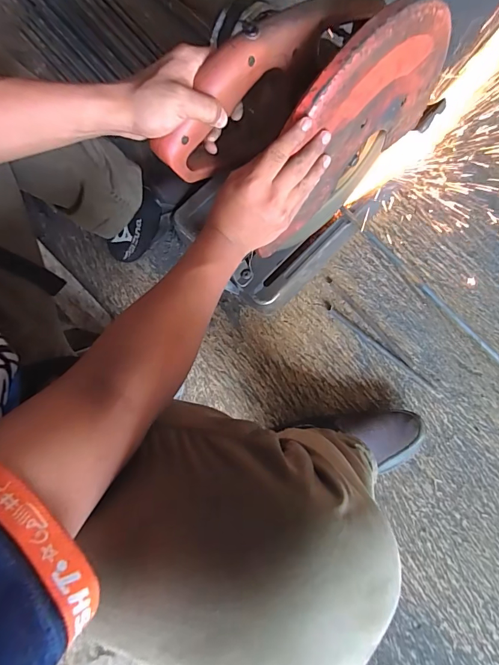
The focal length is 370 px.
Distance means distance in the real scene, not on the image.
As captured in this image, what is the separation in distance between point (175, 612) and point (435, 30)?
565 millimetres

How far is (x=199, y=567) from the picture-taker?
0.676 feet

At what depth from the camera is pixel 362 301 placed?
0.706 metres

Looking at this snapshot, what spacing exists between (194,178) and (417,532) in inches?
25.79

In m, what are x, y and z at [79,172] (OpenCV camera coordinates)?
(-0.225, -0.221, 0.538)

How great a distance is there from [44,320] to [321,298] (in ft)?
1.487

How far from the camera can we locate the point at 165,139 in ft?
1.195

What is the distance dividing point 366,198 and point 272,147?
36.4cm

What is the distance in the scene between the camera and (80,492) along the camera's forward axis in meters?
0.237

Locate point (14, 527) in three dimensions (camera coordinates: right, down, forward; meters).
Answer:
(-0.108, 0.091, 0.195)

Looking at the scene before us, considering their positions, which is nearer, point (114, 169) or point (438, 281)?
point (114, 169)

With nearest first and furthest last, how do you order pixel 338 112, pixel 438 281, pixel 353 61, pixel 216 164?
pixel 353 61 → pixel 338 112 → pixel 216 164 → pixel 438 281

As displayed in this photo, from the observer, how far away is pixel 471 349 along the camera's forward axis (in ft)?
2.170

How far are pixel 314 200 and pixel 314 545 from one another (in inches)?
15.69

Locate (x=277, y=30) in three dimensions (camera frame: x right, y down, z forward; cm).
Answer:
(3.0, -29.2, 35.0)

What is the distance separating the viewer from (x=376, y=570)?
0.676 feet

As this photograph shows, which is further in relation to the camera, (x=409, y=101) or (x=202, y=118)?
(x=409, y=101)

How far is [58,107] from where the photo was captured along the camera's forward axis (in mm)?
337

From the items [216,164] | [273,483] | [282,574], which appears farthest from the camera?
[216,164]

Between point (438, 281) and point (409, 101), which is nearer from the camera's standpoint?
point (409, 101)

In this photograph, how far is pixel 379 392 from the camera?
2.208 feet

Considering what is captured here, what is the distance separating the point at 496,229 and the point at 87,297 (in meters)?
0.820

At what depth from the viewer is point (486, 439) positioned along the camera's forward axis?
24.89 inches
